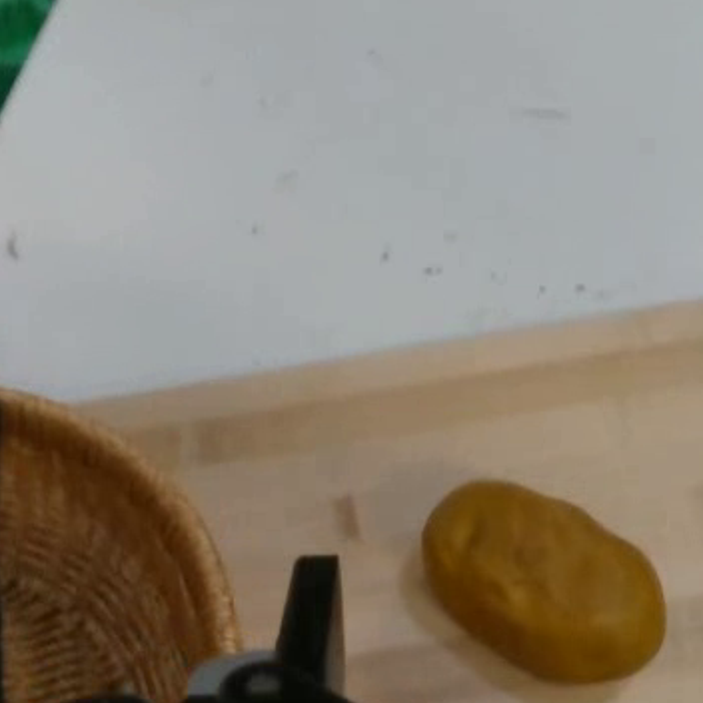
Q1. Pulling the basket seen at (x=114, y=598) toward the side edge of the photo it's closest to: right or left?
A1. Left.

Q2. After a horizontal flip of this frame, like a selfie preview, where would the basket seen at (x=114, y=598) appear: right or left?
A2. Right.

